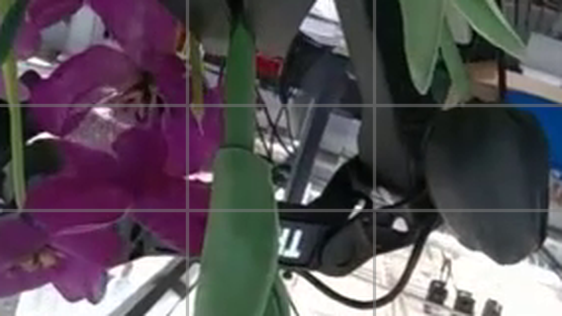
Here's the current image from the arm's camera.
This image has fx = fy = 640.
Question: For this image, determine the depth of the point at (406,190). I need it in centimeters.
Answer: 46.2

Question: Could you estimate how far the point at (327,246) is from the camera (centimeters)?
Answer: 43.9

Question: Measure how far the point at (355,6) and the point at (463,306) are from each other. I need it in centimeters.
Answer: 415.2

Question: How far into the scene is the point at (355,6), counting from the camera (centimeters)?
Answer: 41.1

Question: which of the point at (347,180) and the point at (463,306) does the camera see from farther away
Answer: point at (463,306)

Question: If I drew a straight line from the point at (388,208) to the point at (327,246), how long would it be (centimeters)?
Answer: 5.6

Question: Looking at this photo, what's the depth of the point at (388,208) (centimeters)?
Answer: 45.9

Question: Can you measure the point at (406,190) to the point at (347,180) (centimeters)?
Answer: 5.5

